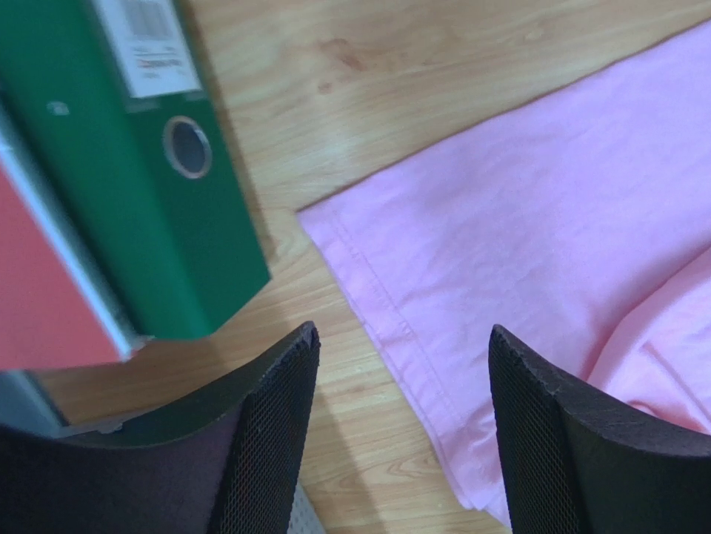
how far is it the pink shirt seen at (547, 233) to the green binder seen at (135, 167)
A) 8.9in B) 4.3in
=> A) 8.9in
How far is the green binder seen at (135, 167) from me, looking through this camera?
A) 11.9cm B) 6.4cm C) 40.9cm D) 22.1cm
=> D) 22.1cm
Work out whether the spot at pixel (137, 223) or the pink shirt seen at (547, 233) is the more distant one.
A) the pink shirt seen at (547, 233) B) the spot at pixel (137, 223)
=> A) the pink shirt seen at (547, 233)
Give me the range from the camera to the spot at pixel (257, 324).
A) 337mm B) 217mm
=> A) 337mm
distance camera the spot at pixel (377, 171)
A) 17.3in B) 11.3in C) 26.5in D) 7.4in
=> B) 11.3in
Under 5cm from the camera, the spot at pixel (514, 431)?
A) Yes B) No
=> B) No
